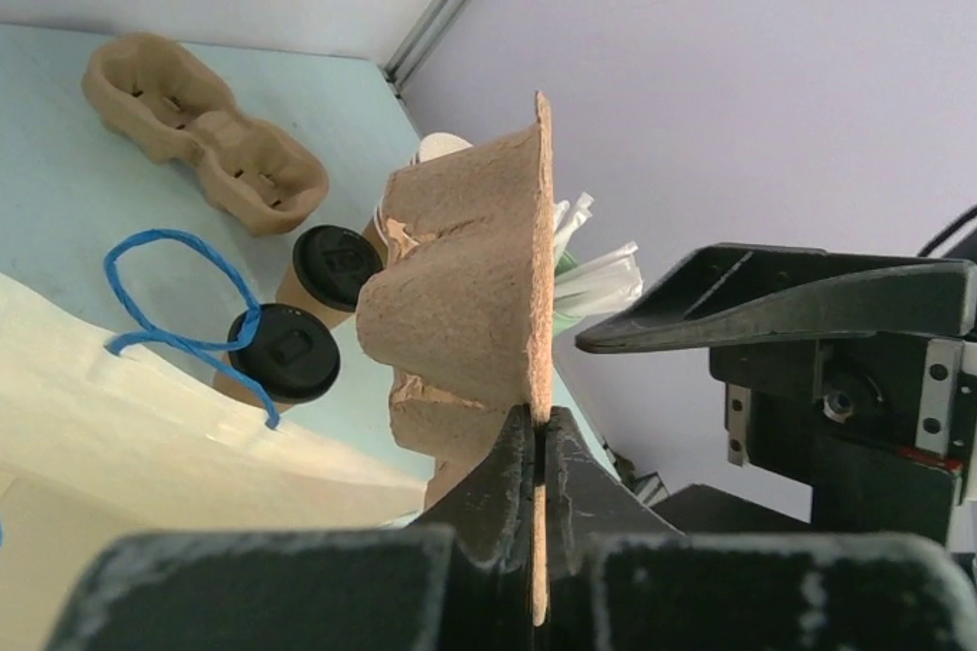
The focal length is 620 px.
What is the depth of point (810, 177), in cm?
68.9
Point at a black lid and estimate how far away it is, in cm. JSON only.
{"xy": [290, 356], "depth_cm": 48.6}
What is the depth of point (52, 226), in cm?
50.7
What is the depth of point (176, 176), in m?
0.603
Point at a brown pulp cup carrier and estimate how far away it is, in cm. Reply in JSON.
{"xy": [160, 99], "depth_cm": 59.2}
